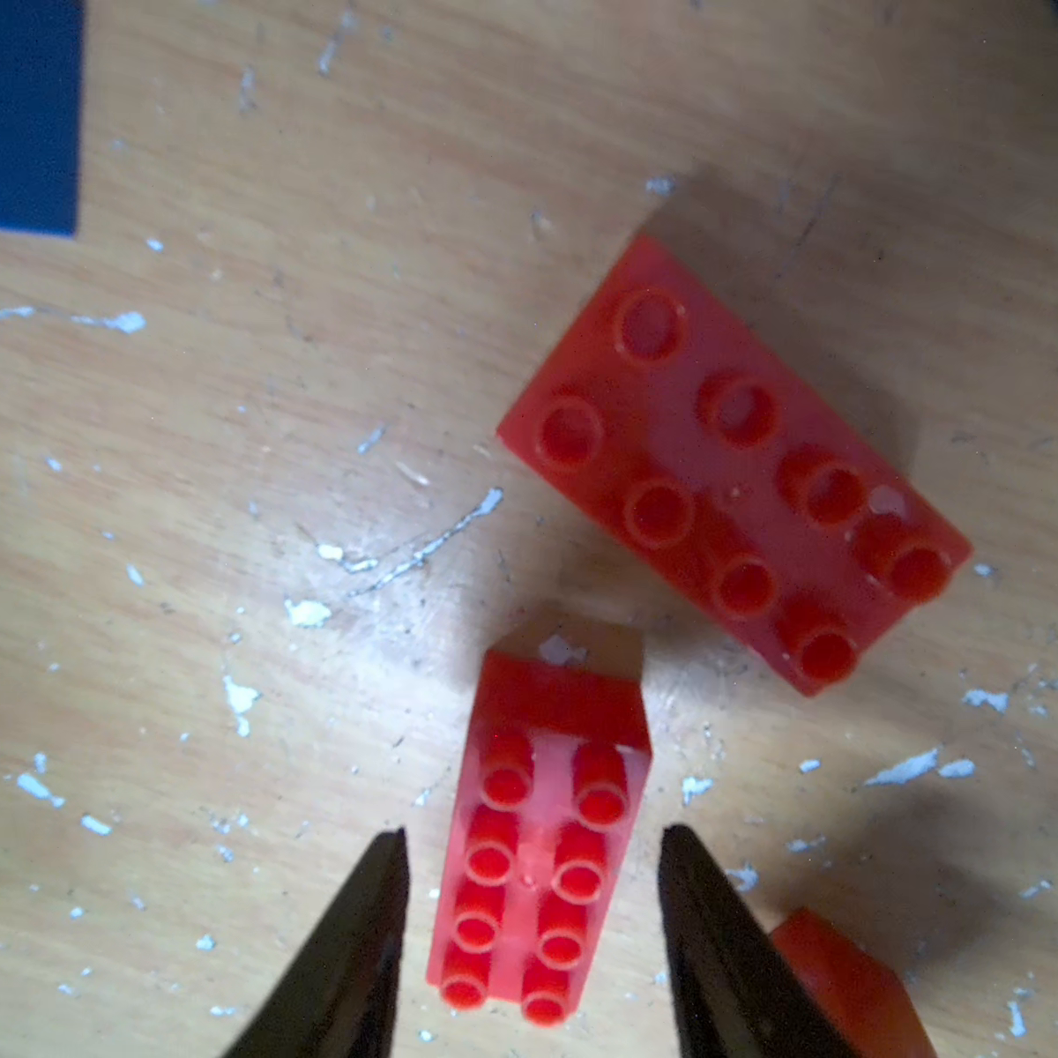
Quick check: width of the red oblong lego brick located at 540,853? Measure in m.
0.031 metres
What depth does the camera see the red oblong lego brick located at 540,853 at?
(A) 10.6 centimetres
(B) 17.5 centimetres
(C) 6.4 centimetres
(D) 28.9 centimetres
(A) 10.6 centimetres
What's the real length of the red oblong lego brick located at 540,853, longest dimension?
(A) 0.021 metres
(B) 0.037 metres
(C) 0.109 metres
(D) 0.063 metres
(D) 0.063 metres
